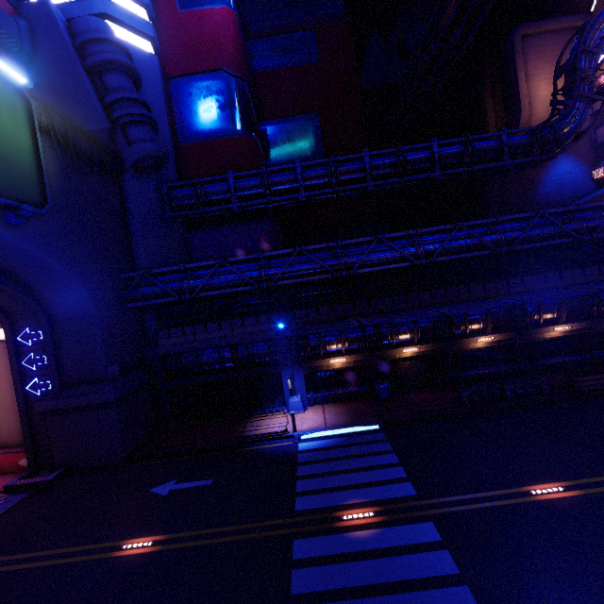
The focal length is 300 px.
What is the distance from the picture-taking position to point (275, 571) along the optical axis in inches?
349

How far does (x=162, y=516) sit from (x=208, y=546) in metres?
3.02

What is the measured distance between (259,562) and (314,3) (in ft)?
149

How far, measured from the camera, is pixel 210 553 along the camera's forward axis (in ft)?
32.3

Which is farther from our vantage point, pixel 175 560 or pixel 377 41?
pixel 377 41

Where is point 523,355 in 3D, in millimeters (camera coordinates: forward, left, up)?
(20844, -15275, -3680)

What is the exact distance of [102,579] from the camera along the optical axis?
372 inches

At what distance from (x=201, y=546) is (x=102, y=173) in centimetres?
2097

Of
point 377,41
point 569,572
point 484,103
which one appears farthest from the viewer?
point 377,41

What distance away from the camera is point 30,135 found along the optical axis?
1343cm

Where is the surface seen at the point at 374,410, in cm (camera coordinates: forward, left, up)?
(1856, -444, -664)

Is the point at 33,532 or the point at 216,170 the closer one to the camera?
the point at 33,532

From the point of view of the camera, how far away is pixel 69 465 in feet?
54.6

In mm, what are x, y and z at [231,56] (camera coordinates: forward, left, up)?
(24141, 5620, 19652)

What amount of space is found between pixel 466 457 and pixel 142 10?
36486 mm

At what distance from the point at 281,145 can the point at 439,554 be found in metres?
33.9

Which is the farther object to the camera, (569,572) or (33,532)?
(33,532)

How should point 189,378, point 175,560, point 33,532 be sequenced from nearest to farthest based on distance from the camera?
point 175,560 → point 33,532 → point 189,378

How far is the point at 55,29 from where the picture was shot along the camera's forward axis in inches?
667

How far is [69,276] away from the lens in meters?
15.5

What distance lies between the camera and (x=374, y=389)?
808 inches

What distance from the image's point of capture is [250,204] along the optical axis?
22.4 meters

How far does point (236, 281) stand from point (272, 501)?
12032mm
